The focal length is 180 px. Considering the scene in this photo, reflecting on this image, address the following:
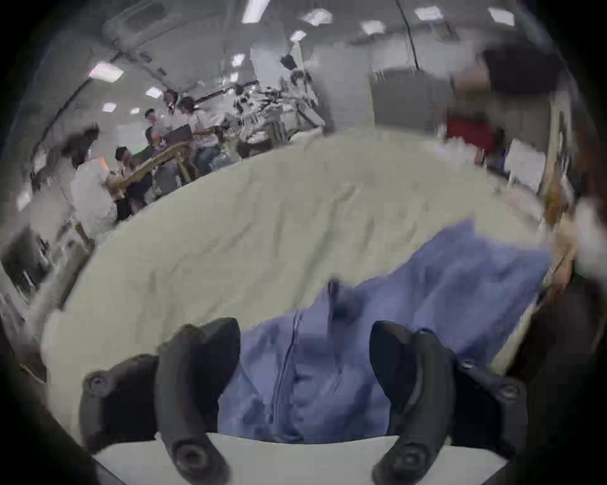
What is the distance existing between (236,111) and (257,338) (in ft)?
12.905

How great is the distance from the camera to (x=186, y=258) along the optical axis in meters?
0.288

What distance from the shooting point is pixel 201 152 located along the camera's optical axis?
1.759 m

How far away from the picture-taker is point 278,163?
0.625 meters

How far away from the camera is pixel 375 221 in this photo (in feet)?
0.881

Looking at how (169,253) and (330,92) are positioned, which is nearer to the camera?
(169,253)

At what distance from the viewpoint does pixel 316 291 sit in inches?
7.75

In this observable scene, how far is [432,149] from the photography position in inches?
20.74

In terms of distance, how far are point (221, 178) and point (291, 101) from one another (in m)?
2.141

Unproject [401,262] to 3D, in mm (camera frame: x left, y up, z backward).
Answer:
(-122, -24, -203)

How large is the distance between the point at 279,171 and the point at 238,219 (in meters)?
0.264

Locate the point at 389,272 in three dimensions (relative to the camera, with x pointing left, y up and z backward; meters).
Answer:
(-0.100, -0.035, -0.196)

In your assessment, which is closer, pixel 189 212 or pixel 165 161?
pixel 189 212

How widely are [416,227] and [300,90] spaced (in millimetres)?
2490

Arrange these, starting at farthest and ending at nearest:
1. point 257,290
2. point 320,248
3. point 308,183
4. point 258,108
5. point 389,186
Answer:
point 258,108 → point 308,183 → point 389,186 → point 320,248 → point 257,290

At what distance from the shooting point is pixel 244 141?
3.052m

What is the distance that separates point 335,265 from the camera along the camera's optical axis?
0.219 meters

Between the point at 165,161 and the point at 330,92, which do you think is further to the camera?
the point at 330,92

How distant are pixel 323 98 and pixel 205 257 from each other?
3.413 m

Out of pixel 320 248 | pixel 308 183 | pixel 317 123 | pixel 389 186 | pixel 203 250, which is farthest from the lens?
pixel 317 123

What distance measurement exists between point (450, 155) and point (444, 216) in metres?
0.470

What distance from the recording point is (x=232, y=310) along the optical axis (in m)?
0.194

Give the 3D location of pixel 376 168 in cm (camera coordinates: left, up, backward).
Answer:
(-19.1, 19.7, -42.6)
